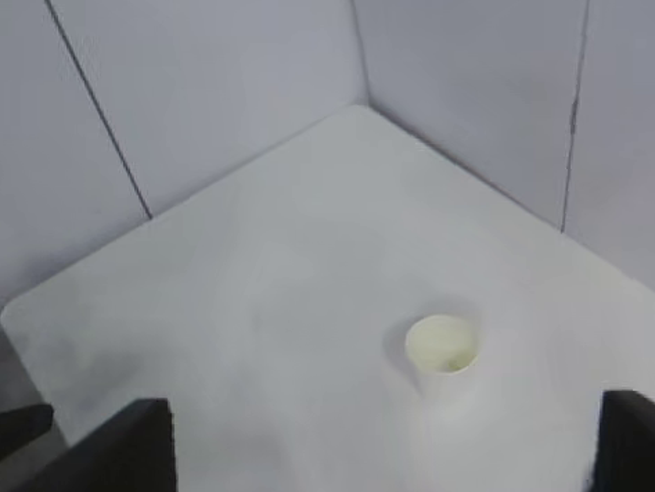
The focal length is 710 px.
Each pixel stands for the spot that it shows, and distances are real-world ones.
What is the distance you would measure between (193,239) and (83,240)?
5.63 inches

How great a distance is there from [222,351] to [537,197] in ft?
1.41

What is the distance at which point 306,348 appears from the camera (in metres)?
0.80

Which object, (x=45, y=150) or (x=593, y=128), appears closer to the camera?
(x=593, y=128)

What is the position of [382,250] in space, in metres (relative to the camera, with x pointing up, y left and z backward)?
(-0.005, -0.071, -0.904)

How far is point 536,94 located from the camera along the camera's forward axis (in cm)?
77.9

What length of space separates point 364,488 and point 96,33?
0.57 meters

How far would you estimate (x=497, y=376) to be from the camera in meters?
0.75

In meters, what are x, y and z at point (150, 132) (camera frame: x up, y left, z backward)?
(0.146, 0.227, -0.936)

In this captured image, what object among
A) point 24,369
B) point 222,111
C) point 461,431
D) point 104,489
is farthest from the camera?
point 222,111

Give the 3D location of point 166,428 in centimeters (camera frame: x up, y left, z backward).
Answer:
(-3.0, 2.6, -11.7)

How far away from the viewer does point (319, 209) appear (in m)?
0.97

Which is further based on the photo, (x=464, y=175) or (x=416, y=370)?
(x=464, y=175)

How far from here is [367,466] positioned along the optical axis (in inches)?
27.16

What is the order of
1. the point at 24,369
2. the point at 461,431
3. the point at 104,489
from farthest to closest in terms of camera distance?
the point at 24,369 > the point at 461,431 > the point at 104,489

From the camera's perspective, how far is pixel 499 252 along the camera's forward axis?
88.4 cm

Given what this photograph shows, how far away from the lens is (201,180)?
1.03 m

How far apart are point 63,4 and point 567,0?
0.52 meters

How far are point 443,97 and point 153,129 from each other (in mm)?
382

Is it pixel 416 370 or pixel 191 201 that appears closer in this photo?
pixel 416 370

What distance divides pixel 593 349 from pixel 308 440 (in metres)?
0.33

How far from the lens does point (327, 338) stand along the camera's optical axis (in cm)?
80.8

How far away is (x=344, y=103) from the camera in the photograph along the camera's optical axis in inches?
44.73
